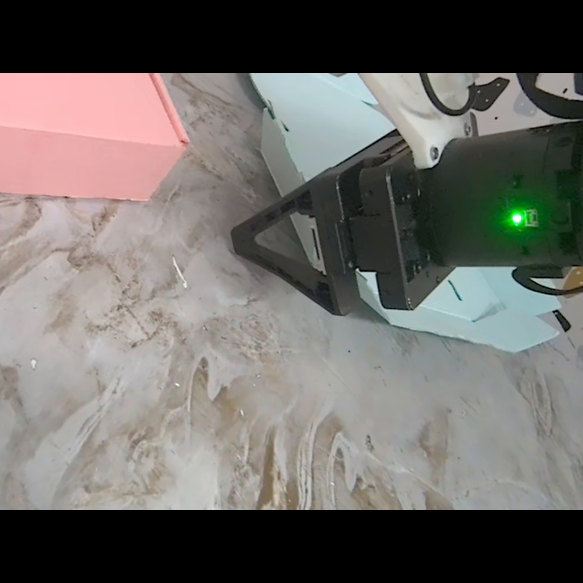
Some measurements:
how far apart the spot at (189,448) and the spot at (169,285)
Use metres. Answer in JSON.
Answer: {"result_m": 0.082}
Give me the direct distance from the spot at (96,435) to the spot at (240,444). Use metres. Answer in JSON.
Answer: {"result_m": 0.081}
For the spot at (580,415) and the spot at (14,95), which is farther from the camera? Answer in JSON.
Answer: {"result": "spot at (580,415)"}
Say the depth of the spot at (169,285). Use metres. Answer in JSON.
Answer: {"result_m": 0.297}
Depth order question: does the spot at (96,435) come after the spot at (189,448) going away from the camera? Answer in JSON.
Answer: {"result": false}
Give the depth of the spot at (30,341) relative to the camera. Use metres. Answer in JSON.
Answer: {"result_m": 0.218}
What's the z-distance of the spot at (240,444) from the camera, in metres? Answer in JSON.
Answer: {"result_m": 0.284}
